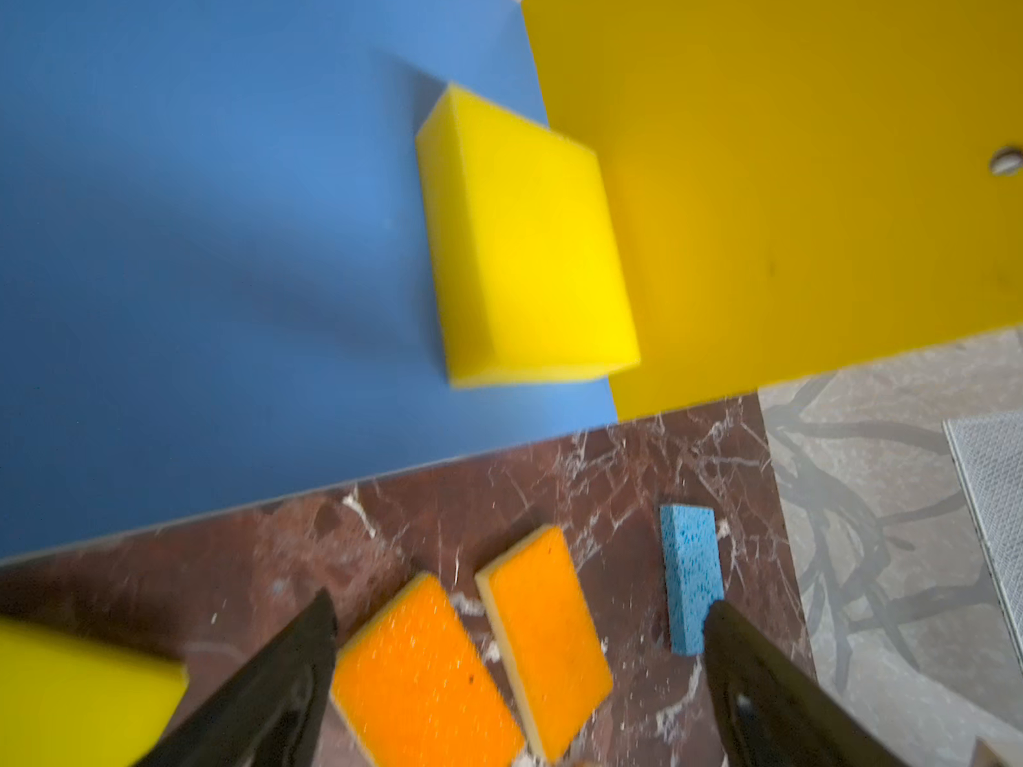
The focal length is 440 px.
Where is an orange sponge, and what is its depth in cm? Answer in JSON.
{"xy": [415, 695], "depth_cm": 22.9}
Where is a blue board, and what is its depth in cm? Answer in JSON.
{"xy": [169, 326], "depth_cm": 9.7}
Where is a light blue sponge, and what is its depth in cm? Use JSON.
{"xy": [691, 547], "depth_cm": 42.7}
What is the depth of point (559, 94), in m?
0.203
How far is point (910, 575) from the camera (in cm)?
56.2
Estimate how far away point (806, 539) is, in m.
0.653
